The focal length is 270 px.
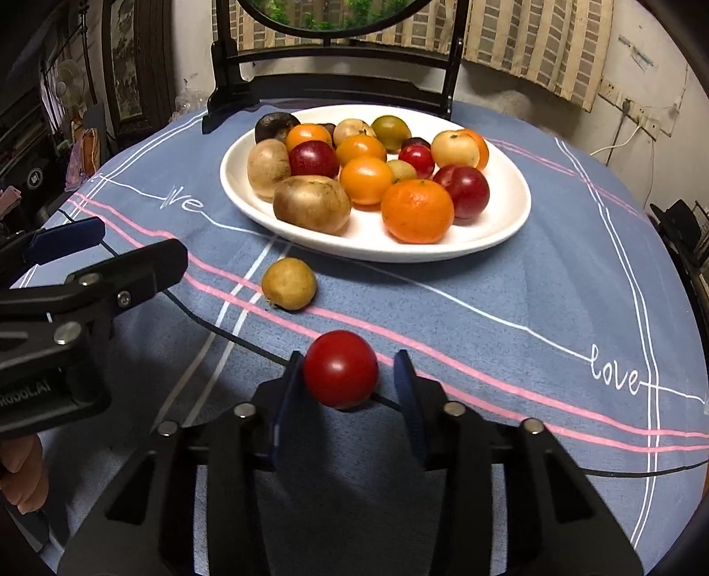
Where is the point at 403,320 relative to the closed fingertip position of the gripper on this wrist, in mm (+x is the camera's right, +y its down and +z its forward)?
(26, -20, 13)

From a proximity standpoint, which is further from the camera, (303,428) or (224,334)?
(224,334)

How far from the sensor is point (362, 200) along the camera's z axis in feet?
0.574

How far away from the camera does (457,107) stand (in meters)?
0.373

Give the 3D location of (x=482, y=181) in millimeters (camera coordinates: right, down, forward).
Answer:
(87, -71, 156)

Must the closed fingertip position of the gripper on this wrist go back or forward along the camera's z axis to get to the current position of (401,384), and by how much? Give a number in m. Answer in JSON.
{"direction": "back", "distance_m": 0.026}

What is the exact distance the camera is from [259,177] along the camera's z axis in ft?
0.539

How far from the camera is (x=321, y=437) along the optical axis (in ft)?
0.348

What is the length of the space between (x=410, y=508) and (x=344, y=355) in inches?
2.95

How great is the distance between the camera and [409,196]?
14.5 centimetres

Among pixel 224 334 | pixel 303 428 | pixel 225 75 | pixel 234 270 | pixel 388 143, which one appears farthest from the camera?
pixel 225 75

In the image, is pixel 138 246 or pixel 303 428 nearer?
pixel 303 428

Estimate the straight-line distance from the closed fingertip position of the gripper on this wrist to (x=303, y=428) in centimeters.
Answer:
4.0

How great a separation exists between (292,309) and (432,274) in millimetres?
85

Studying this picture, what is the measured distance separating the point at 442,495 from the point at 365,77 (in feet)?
1.409

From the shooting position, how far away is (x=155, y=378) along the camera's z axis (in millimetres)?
113

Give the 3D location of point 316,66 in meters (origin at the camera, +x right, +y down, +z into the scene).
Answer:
(-0.136, -0.865, 0.791)

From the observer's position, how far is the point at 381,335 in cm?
13.6

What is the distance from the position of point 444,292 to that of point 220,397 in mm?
134

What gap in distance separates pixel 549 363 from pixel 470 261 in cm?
8.4

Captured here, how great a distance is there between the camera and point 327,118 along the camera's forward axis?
0.870 ft

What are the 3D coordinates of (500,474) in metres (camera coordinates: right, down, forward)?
(0.070, 0.087, 0.091)

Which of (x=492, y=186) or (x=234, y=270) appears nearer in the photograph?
(x=234, y=270)

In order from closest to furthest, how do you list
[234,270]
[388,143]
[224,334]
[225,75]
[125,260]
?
1. [125,260]
2. [224,334]
3. [234,270]
4. [388,143]
5. [225,75]

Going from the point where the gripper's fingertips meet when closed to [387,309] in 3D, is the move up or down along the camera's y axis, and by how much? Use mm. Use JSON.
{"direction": "up", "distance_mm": 26}

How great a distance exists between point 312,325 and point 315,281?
23 mm

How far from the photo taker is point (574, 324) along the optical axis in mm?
137
